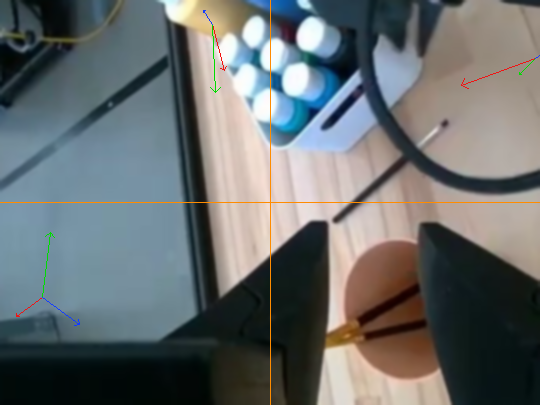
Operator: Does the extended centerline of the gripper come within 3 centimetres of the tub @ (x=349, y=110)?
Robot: no
